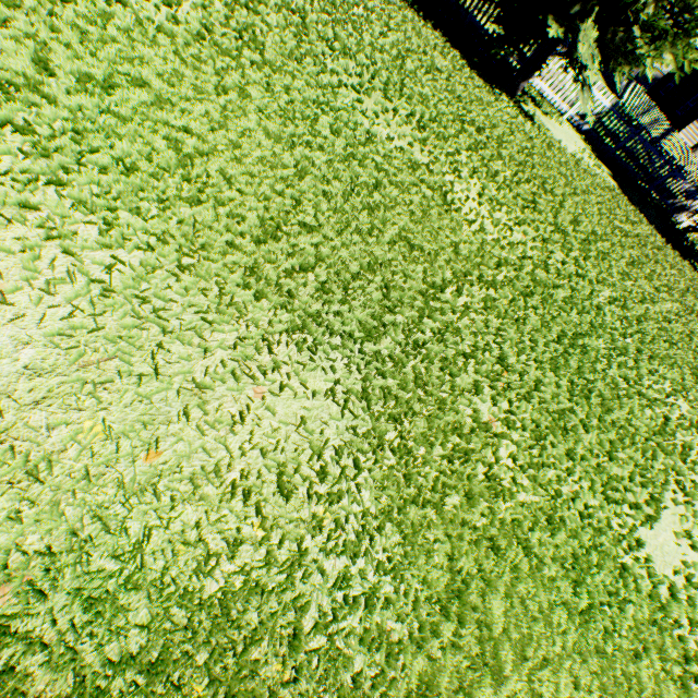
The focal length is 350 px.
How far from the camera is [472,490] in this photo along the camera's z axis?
290cm

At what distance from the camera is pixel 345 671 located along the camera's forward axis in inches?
77.5

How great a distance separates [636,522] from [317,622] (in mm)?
3941

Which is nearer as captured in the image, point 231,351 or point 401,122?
point 231,351

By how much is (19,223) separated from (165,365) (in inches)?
50.0

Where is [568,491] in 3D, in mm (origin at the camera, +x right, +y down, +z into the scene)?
(2257, 1462, 3584)

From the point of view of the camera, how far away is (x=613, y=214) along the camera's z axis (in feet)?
32.5

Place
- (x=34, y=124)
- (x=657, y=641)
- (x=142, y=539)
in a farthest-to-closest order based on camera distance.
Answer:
(x=657, y=641) > (x=34, y=124) > (x=142, y=539)

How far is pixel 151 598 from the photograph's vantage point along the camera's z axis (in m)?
1.68

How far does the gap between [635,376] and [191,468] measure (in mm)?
6603

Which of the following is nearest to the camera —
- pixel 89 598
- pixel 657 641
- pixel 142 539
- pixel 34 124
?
pixel 89 598

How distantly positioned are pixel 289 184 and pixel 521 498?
12.4 feet

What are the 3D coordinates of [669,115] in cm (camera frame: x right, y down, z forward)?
(2684, -1962, 2927)

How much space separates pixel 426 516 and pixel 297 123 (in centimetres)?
433

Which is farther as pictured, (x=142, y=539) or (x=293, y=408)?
(x=293, y=408)

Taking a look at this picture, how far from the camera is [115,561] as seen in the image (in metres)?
1.64

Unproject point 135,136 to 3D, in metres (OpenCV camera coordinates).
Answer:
(-1.75, -1.74, 2.87)

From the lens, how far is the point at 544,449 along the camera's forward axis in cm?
366

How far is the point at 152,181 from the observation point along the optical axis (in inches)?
110

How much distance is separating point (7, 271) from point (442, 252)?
4.04 meters

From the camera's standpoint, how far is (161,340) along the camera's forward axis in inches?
89.0

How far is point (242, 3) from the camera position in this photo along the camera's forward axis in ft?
15.6
